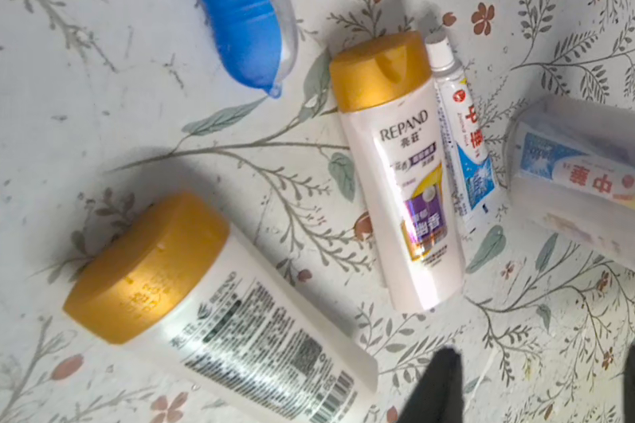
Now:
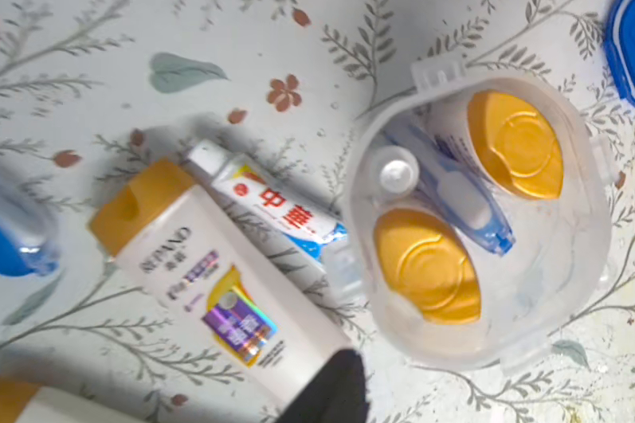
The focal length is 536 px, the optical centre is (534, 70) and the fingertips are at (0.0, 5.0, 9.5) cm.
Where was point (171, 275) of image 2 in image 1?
[402, 151]
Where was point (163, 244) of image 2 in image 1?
[408, 120]
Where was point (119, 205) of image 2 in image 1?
[384, 63]
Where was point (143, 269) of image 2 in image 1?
[381, 136]
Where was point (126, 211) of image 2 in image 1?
[392, 73]
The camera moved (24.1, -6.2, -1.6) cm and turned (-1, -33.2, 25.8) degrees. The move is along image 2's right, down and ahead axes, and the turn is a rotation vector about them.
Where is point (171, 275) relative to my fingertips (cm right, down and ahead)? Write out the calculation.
Same point in image 1: (402, 151)
Lens distortion: small
Corrected for the turn = (402, 151) rotated by (1, 33.2, -25.8) degrees = (762, 124)
Parallax in x = 762 − 171 = 591 px
Pixels from centre = 762 − 534 = 228 px
Depth = (focal length × move right − pixels from centre × move ahead) / parallax = (536 × 24.1 − 228 × (-1.6)) / 591 = (12917.6 − (-364.8)) / 591 = 13282.4 / 591 = 22.5 cm
Right of the camera ≈ -15.3 cm
Down from the camera ≈ 8.1 cm
Offset = (right, down, depth) − fingertips = (-15.3, 8.1, 22.5) − (0.0, 5.0, 9.5) = (-15.3, 3.1, 13.0) cm
Between the fingers? no
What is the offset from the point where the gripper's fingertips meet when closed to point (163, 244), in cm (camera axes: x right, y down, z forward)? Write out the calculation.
Same point in image 1: (408, 120)
Lens distortion: small
Corrected for the turn = (408, 120) rotated by (1, 33.2, -25.8) degrees = (753, 92)
Parallax in x = 753 − 163 = 590 px
Pixels from centre = 753 − 534 = 219 px
Depth = (focal length × move right − pixels from centre × move ahead) / parallax = (536 × 24.1 − 219 × (-1.6)) / 590 = (12917.6 − (-350.4)) / 590 = 13268 / 590 = 22.5 cm
Right of the camera ≈ -15.6 cm
Down from the camera ≈ 6.8 cm
Offset = (right, down, depth) − fingertips = (-15.6, 6.8, 22.5) − (0.0, 5.0, 9.5) = (-15.6, 1.8, 13.0) cm
Between the fingers? no
